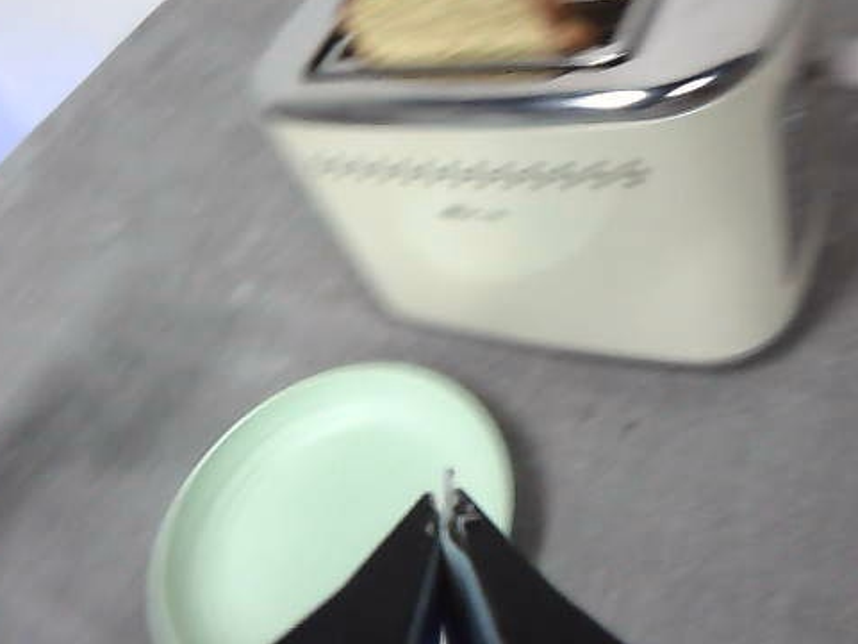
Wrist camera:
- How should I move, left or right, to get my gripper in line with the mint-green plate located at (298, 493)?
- left
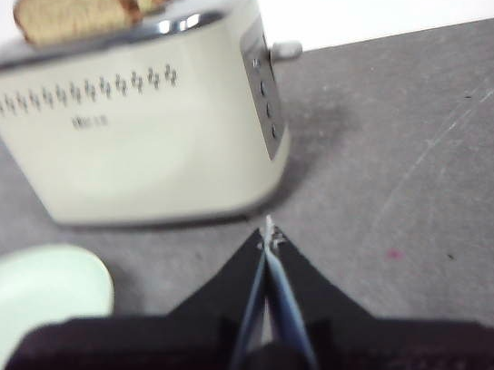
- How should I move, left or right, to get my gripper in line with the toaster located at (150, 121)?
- left
